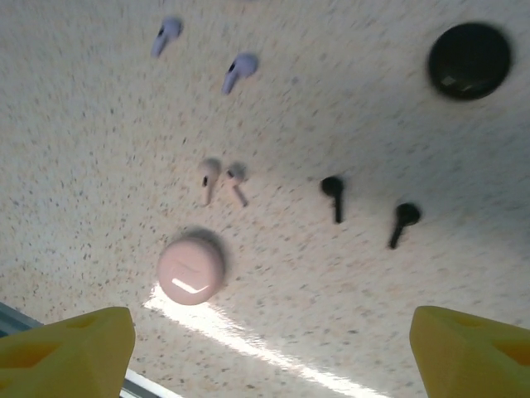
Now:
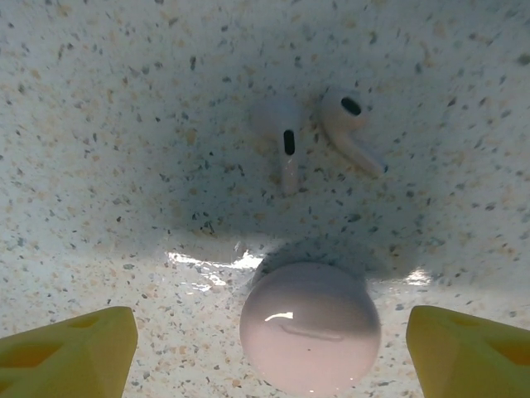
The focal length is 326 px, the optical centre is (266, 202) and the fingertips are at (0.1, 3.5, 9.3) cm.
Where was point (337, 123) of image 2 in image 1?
[226, 180]
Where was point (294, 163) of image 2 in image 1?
[207, 192]
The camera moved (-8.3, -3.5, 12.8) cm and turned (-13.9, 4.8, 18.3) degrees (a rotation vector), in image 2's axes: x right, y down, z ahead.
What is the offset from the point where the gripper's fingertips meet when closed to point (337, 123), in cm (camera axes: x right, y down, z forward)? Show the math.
In image 1: (226, 180)
Lens distortion: small
Without the rotation = (226, 180) rotated by (13.9, -4.8, -18.3) degrees = (178, 117)
Shift in x = 178 - 337 = -159 px
Pixels from centre = 178 - 266 = -88 px
Depth = (focal length · move right - pixels from centre · move ahead) / shift = (326 · (-8.3) - (-88) · 12.8) / (-159) = (-2705.8 - (-1126.4)) / (-159) = -1579.4 / (-159) = 9.9 cm
Right of the camera = (x - centre x) · depth / focal length = (337 - 266) · 9.9 / 326 = 2.2 cm
Down from the camera = (y - centre y) · depth / focal length = (123 - 202) · 9.9 / 326 = -2.4 cm
From the fingertips = (right, down, depth) - fingertips = (2.2, -2.4, 9.9) - (0.1, 3.5, 9.3) = (2.1, -5.9, 0.6) cm
Between the fingers? no
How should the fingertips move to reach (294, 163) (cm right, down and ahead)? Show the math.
In image 1: (207, 192)
Lens distortion: small
Without the rotation = (207, 192) rotated by (13.9, -4.8, -18.3) degrees = (163, 136)
Shift in x = 163 - 294 = -131 px
Pixels from centre = 163 - 266 = -103 px
Depth = (focal length · move right - pixels from centre · move ahead) / shift = (326 · (-8.3) - (-103) · 12.8) / (-131) = (-2705.8 - (-1318.4)) / (-131) = -1387.4 / (-131) = 10.6 cm
Right of the camera = (x - centre x) · depth / focal length = (294 - 266) · 10.6 / 326 = 0.9 cm
Down from the camera = (y - centre y) · depth / focal length = (163 - 202) · 10.6 / 326 = -1.3 cm
From the fingertips = (right, down, depth) - fingertips = (0.9, -1.3, 10.6) - (0.1, 3.5, 9.3) = (0.8, -4.8, 1.3) cm
Between the fingers? no
